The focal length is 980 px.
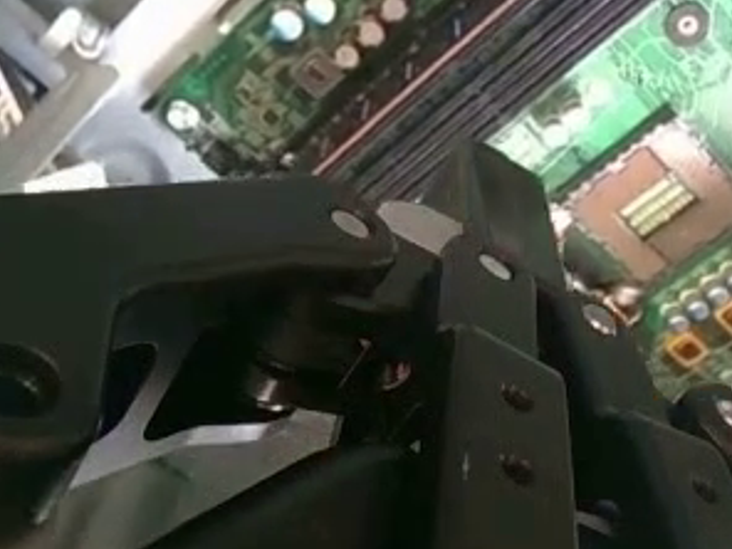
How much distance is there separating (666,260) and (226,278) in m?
0.213

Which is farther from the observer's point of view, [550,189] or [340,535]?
[550,189]

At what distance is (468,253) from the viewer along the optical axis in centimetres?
12.0

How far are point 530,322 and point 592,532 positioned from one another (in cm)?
2.7

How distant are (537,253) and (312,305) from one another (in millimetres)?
39

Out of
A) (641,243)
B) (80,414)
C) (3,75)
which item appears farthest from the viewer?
(641,243)

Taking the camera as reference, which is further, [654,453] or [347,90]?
[347,90]

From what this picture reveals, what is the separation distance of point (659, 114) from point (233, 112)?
11.7 centimetres

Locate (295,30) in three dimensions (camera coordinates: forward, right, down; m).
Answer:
(0.249, -0.018, -0.062)

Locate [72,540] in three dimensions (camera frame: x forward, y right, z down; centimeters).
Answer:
(7.8, -2.2, 2.0)

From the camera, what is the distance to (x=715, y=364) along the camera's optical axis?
305mm

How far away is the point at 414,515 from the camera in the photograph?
0.254ft

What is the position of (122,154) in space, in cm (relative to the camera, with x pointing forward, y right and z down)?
(29.6, -7.2, -3.6)

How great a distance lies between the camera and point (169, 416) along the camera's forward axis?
102 mm

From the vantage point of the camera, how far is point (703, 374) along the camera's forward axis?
30.7cm

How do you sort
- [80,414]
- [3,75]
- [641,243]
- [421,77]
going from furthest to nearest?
[641,243] → [3,75] → [421,77] → [80,414]

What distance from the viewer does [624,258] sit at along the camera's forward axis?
11.23 inches

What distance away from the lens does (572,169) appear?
0.273 m

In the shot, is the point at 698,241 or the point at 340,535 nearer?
the point at 340,535

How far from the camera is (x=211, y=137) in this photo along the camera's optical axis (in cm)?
27.8

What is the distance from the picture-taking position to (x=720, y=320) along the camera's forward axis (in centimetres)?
28.7

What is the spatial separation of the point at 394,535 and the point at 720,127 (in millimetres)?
216

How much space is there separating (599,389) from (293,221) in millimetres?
38
